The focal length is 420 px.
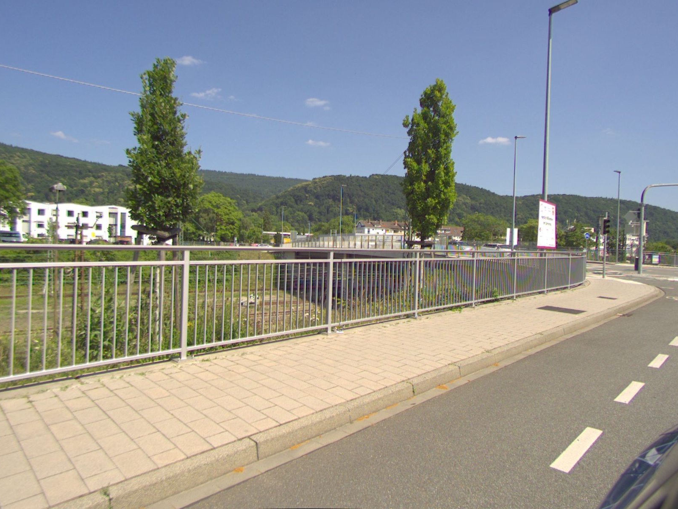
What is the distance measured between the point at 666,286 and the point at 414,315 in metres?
16.1

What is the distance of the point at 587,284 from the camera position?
56.5ft

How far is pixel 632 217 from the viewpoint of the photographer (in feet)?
85.9

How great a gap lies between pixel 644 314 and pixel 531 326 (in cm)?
495

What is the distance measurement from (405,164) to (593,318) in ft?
17.9

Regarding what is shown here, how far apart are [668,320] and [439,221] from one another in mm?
5336

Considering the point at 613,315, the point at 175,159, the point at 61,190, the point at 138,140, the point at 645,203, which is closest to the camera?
the point at 138,140

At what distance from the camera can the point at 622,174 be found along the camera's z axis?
1783 inches

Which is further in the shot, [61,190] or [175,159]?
[61,190]

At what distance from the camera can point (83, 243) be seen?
3980 mm

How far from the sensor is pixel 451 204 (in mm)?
10686

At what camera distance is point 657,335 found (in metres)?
8.05

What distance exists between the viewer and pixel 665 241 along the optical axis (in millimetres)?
54449

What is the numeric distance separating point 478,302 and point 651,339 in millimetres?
3844

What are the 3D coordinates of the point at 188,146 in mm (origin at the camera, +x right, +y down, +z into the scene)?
(-2229, -1524, 6057)

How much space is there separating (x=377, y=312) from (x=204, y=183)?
411 centimetres

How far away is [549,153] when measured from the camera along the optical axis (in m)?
14.5

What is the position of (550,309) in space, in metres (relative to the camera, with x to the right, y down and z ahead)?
(4.86, 1.22, 10.08)

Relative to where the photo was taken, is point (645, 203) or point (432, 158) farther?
point (645, 203)

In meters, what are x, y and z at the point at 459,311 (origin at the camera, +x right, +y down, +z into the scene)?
(2.56, 1.18, 9.19)

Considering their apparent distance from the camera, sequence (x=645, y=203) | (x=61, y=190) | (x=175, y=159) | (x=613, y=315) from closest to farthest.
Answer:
(x=175, y=159)
(x=613, y=315)
(x=61, y=190)
(x=645, y=203)

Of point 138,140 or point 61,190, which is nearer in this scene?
point 138,140

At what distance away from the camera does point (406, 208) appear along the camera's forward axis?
11052 mm
